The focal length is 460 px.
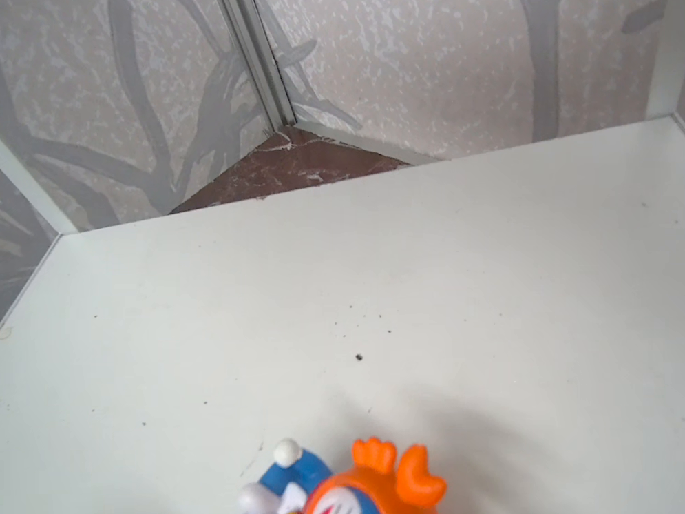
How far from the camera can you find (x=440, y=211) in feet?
0.61

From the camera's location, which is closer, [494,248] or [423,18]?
[494,248]

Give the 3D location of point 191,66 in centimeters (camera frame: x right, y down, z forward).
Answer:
(-18.2, -21.3, 62.2)

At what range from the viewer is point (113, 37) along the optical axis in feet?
1.84

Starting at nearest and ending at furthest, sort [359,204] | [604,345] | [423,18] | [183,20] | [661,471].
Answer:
[661,471], [604,345], [359,204], [423,18], [183,20]

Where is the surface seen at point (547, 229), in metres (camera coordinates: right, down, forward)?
(0.073, -0.009, 0.161)

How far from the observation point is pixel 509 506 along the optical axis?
102mm

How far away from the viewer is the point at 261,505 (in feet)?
0.34

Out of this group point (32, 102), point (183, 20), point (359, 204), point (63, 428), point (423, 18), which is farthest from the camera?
point (183, 20)

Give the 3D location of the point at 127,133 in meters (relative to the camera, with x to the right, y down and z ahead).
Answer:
(-0.249, -0.131, 0.595)

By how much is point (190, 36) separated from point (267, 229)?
0.49 metres

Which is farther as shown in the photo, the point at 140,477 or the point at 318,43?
the point at 318,43

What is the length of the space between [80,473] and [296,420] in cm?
7.1

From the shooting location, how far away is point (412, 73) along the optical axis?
501 mm

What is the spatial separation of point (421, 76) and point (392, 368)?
16.27 inches

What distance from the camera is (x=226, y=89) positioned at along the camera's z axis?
660mm

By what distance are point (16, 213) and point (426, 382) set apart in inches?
22.02

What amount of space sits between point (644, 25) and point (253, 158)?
1.433 ft

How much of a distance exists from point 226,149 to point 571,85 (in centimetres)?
45.7

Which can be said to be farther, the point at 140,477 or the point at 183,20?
the point at 183,20

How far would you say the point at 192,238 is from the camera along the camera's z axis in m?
0.22

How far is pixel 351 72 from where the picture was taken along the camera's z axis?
0.57 m

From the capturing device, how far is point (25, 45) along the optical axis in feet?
1.69
